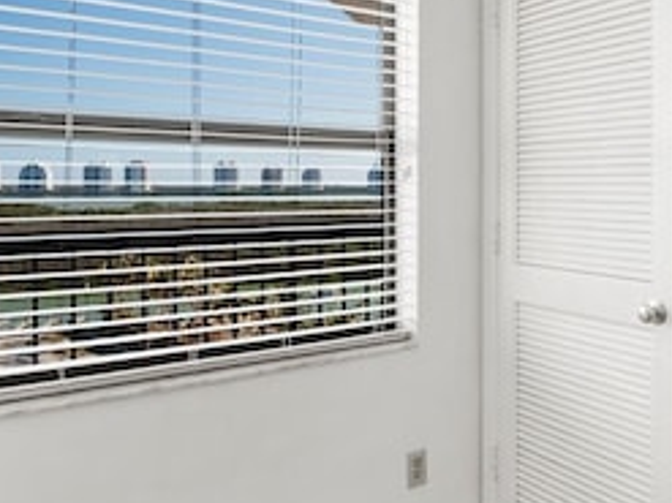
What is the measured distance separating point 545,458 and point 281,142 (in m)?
1.32

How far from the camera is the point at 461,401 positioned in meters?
2.67

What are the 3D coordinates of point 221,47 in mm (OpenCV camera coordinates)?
(-306, -588, 2233)

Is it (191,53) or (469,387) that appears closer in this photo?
(191,53)

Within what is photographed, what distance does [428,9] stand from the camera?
2477mm

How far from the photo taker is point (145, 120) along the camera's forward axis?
2.15 meters

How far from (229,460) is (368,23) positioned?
1.40 m

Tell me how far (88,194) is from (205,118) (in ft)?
1.20

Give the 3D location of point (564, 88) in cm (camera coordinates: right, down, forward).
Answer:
(71, -51, 222)

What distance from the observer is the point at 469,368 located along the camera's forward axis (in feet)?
8.78

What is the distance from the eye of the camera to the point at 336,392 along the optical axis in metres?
2.44

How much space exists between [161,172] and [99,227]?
0.21 m

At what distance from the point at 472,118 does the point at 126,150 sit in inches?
44.3

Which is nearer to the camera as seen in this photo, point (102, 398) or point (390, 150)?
point (102, 398)

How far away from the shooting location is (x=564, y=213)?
227 centimetres

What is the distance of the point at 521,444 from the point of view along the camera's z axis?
2529mm

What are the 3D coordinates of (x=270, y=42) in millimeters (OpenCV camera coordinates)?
(-176, -626, 2290)

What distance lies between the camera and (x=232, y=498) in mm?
2303

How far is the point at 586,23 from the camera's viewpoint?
6.96 ft

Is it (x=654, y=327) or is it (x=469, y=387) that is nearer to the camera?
(x=654, y=327)

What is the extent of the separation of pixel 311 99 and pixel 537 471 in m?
1.42
